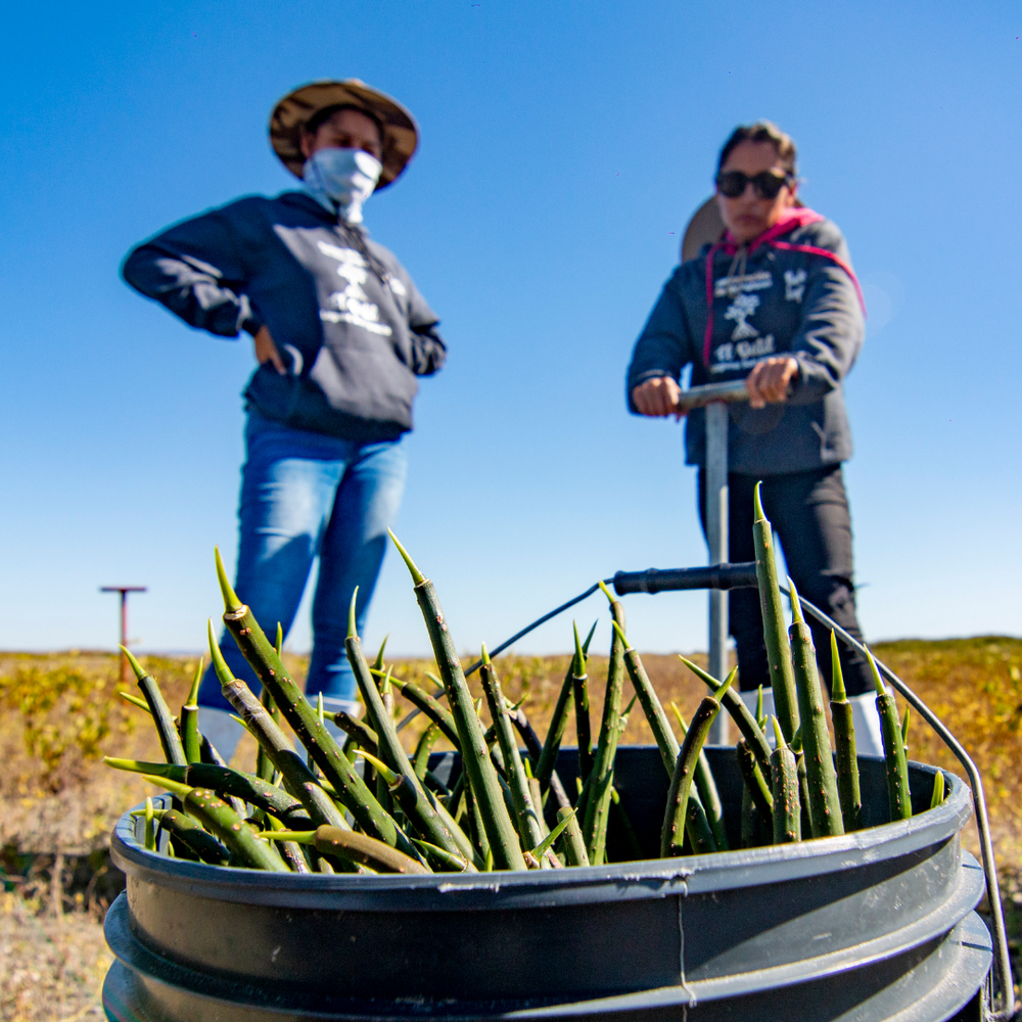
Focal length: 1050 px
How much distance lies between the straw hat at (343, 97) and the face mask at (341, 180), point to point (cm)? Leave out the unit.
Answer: 22
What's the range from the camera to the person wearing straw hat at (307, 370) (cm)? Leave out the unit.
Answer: 212
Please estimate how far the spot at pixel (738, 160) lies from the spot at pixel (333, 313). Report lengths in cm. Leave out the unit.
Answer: 95
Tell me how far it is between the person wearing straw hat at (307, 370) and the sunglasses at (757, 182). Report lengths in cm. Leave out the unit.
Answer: 106
